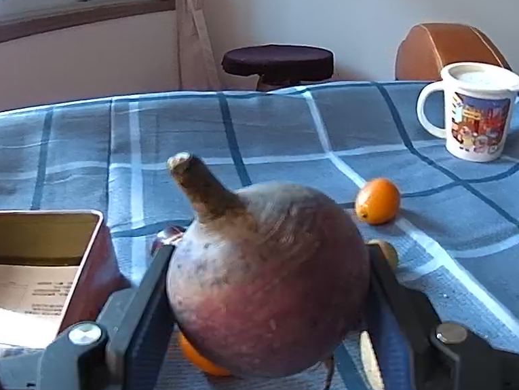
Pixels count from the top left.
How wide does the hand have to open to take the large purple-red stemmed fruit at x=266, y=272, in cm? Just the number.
4.6
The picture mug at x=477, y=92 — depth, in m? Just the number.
0.403
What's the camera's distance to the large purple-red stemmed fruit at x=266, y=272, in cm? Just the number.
8.0
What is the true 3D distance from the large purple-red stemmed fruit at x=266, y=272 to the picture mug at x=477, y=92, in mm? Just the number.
403
